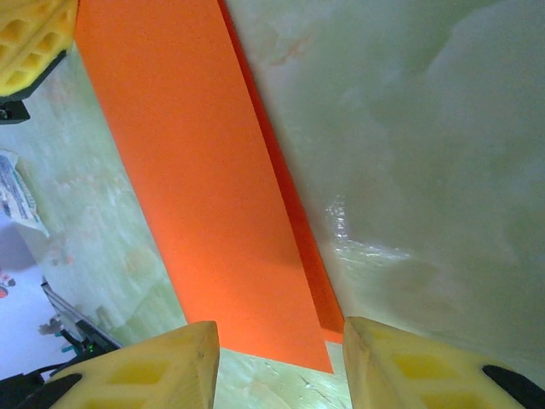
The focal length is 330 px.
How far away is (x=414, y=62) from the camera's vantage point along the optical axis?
67 millimetres

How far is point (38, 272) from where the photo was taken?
0.65 m

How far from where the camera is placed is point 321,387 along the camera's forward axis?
13.9 cm

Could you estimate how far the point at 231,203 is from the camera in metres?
0.12

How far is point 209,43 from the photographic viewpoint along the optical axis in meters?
0.10

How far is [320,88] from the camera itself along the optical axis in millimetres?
82

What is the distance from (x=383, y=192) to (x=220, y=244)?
0.257 ft

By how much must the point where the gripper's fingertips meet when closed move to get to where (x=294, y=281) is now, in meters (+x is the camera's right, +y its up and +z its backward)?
(0.005, 0.009, -0.025)

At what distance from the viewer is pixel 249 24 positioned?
0.09 metres

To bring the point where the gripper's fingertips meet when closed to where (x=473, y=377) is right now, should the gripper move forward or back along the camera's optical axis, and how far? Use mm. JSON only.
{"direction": "back", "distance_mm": 33}

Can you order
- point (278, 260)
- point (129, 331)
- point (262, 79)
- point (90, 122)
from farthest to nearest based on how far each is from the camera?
1. point (129, 331)
2. point (90, 122)
3. point (278, 260)
4. point (262, 79)

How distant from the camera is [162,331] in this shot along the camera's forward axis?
0.834 ft

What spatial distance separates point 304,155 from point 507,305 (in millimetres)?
61

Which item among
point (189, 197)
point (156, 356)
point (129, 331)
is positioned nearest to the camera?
point (156, 356)

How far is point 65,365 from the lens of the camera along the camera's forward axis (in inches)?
16.43

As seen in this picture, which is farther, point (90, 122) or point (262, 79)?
point (90, 122)

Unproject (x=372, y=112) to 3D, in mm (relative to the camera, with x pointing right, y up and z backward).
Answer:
(23, 21, -76)

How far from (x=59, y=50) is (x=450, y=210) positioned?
173mm

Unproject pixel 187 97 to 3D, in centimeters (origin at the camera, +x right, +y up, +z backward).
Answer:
(-3.0, 3.8, -11.6)

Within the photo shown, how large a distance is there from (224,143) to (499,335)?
0.309 feet

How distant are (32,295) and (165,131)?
702mm

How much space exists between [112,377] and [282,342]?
8.6 centimetres

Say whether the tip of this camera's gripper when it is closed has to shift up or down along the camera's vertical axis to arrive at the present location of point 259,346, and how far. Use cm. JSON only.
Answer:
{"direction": "down", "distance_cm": 3.0}

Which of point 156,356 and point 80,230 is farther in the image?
point 80,230

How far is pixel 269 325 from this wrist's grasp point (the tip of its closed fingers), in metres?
0.05

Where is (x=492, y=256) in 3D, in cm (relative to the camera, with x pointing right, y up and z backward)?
(4.8, -1.1, -7.2)

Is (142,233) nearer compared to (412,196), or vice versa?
(412,196)
